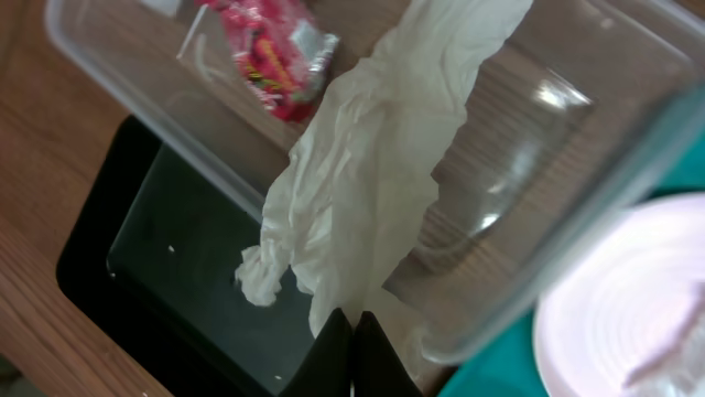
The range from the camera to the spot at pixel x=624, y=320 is 238 mm.
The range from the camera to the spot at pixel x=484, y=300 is 266 mm.
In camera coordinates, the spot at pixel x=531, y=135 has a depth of 245 mm.
